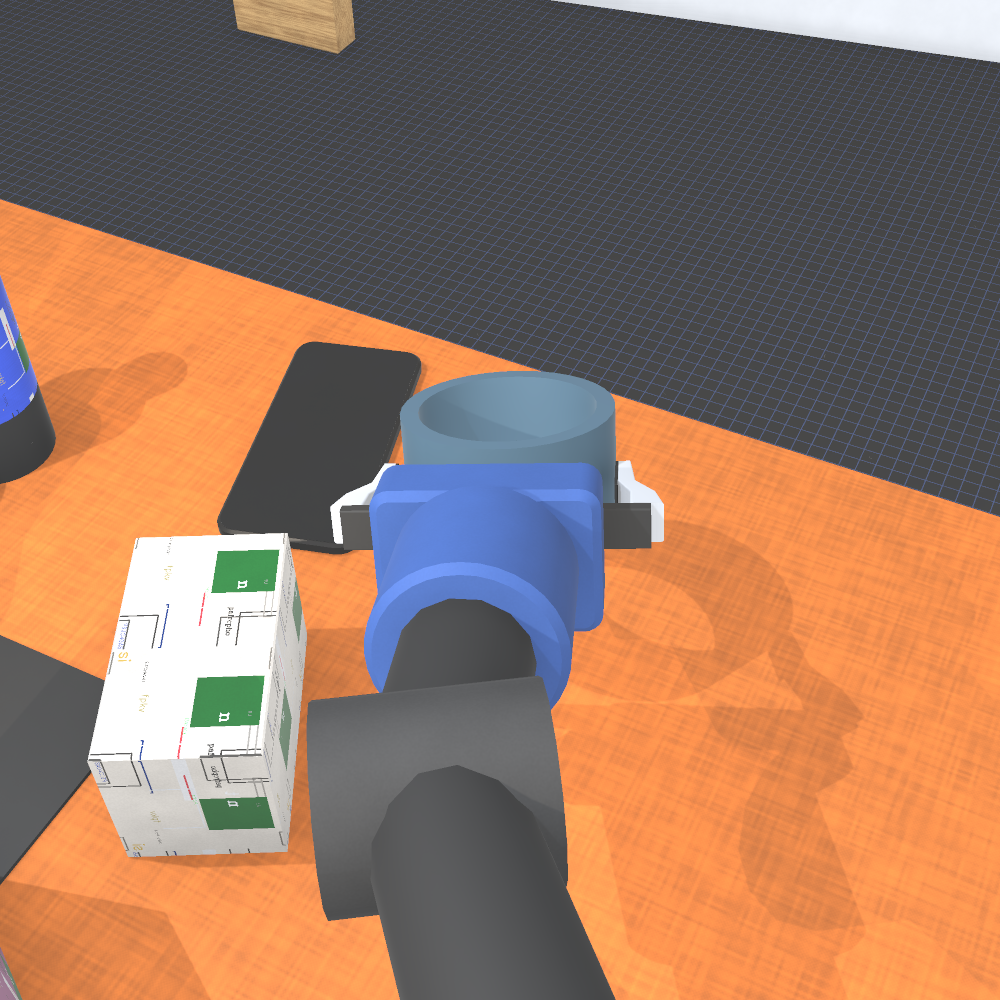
<question>please estimate depth for the phone located at 320,442</question>
<answer>73.8 centimetres</answer>
<question>How far does the box located at 203,697 lie from the point of view of this shot?</question>
<answer>53.8 centimetres</answer>
<question>please estimate depth for the point at 628,519</question>
<answer>50.9 centimetres</answer>
